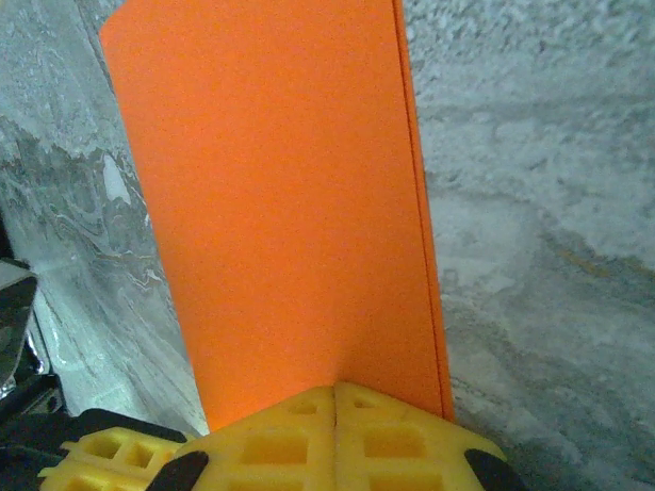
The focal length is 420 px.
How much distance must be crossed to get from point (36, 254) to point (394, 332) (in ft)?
0.968

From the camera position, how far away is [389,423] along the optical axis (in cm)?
7.2

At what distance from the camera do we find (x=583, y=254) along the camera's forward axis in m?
0.052

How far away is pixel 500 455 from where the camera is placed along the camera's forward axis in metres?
0.063

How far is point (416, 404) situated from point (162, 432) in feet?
0.380

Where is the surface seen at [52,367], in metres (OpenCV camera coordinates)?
(-0.240, 0.107, 0.362)

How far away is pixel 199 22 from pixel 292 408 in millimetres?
84

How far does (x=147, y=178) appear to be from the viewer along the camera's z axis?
12.9cm

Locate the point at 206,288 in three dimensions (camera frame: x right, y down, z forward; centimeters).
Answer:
(-3.6, 1.3, 12.3)

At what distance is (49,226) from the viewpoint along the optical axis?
0.777 ft

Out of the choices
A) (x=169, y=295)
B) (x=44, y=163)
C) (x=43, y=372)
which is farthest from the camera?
(x=43, y=372)

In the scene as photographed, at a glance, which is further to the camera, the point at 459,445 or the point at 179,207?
the point at 179,207

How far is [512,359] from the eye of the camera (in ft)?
0.206

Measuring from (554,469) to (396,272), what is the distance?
0.127 ft

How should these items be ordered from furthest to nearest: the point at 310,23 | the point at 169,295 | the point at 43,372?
the point at 43,372 → the point at 169,295 → the point at 310,23

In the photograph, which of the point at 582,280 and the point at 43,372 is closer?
the point at 582,280

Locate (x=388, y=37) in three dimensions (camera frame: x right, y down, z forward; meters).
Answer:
(0.009, -0.031, 0.062)

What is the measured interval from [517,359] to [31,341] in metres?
0.405

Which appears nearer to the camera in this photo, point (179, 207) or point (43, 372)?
point (179, 207)

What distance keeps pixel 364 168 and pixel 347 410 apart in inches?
1.73

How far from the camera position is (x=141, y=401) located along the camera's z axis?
0.672 feet

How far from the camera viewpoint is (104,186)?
160mm

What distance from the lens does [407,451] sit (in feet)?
0.236
